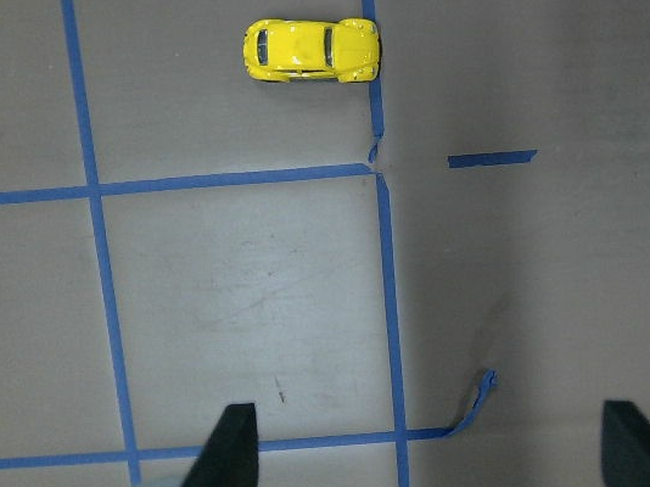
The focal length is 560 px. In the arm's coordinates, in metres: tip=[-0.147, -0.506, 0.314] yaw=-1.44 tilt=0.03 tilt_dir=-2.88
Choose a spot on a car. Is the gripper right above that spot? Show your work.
Car: at (296, 50)
Where the gripper would land: (402, 221)
Offset right in the image: about -0.081 m
Offset up in the image: about 0.138 m
Image right, in the arm's axes = (cos(yaw), sin(yaw)) = (cos(-1.44), sin(-1.44)) = (0.130, -0.991)
Image up, in the arm's axes = (-sin(yaw), cos(yaw)) = (0.991, 0.130)
Move = offset right * image right + offset up * image up = -0.081 * (0.130, -0.991) + 0.138 * (0.991, 0.130) = (0.126, 0.098) m
New position = tip + move = (-0.147, -0.506) + (0.126, 0.098) = (-0.021, -0.408) m
Distance to move = sqrt(0.126^2 + 0.098^2) = 0.160 m
Lined up (within 0.02 m)? 0.160 >= 0.02, so no
